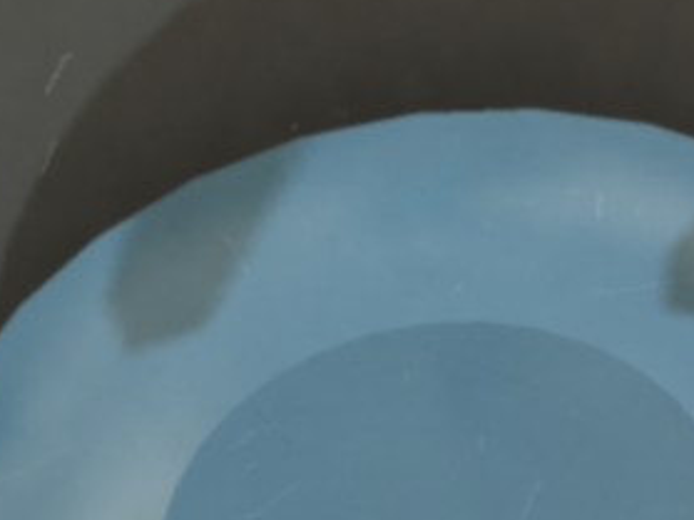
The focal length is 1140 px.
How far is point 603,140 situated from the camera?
14.4 cm

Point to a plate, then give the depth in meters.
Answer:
(473, 496), 0.182 meters

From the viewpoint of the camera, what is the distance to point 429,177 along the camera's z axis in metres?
0.147

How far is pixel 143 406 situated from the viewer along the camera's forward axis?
0.165 m

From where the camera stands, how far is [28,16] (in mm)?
151

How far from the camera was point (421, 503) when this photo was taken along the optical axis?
0.182m

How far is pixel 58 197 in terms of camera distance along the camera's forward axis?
6.37 inches
